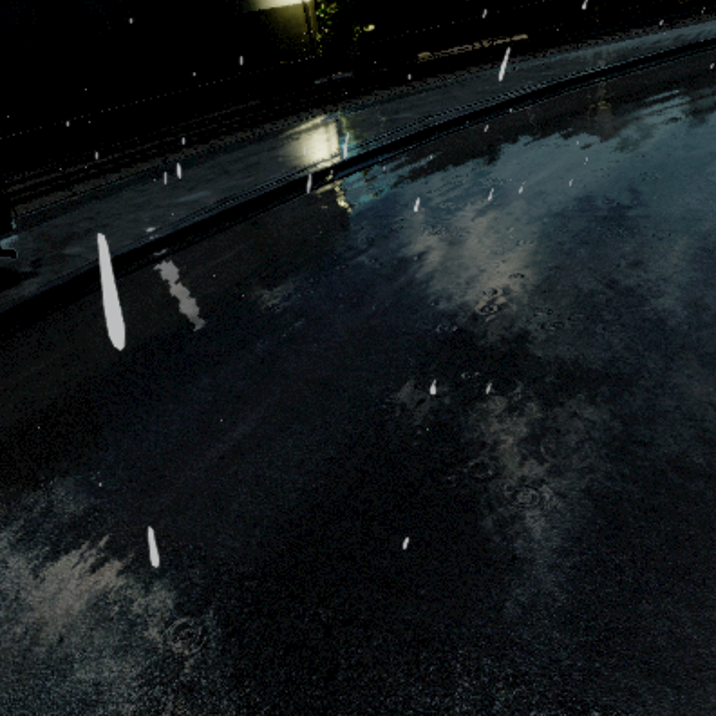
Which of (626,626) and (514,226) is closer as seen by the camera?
(626,626)

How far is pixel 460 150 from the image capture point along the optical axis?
1405cm

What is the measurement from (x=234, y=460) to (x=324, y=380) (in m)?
1.37

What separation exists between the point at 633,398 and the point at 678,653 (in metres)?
2.29

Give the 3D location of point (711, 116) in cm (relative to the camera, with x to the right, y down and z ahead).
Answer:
(702, -482, 1258)

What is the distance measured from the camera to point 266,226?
37.0 feet

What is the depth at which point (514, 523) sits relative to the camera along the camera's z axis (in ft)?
12.8

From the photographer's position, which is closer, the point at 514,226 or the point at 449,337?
the point at 449,337

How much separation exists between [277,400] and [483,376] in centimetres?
198

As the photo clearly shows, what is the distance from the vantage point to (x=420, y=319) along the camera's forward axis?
6.76m

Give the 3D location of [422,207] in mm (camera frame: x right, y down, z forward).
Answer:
(1091, -2683, 10616)

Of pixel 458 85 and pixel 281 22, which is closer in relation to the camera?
pixel 458 85

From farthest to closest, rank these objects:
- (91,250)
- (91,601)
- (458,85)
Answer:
(458,85) > (91,250) > (91,601)

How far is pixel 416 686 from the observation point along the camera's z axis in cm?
301

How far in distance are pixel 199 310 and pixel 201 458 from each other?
357cm

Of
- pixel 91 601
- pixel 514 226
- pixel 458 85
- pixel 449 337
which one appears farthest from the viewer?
pixel 458 85

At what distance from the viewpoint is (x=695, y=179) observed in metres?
9.34

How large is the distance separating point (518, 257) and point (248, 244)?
4.89 m

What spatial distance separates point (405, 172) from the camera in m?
13.1

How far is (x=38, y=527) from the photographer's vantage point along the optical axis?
4.51m

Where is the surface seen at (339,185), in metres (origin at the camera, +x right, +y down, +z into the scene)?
(-0.49, -3.88, 13.24)

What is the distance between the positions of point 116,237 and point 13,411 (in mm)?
6177

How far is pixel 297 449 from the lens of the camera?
16.2 ft
